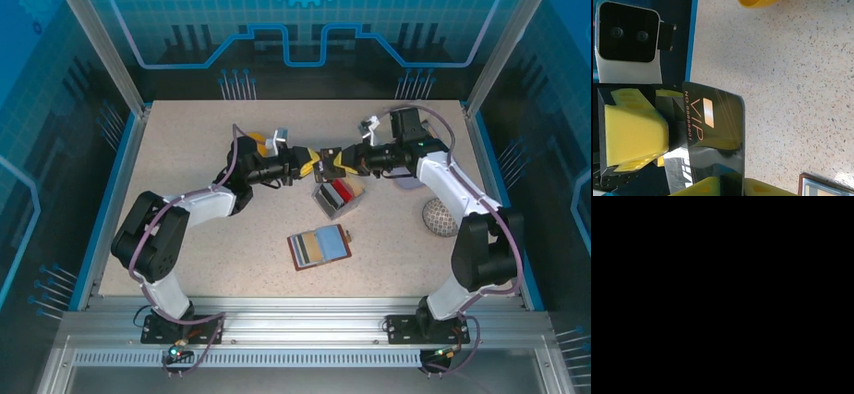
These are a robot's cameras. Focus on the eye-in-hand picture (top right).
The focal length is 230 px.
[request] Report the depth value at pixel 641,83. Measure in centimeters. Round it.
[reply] 19 cm
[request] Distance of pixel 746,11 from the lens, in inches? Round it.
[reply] 18 in
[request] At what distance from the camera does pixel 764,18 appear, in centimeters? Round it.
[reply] 41 cm
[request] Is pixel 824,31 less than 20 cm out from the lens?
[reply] No
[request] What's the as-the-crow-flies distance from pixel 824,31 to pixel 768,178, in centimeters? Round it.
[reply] 25 cm
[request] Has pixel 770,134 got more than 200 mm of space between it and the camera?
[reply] Yes
